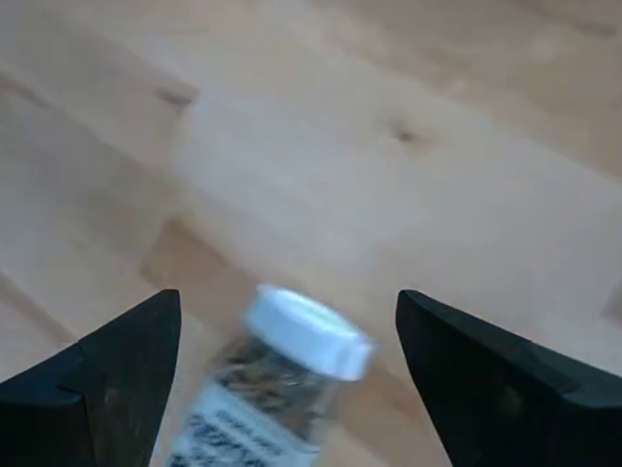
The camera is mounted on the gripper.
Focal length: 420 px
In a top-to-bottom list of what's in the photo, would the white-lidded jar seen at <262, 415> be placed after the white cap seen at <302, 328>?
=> yes
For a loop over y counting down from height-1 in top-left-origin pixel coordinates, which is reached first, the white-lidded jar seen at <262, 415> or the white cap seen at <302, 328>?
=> the white-lidded jar
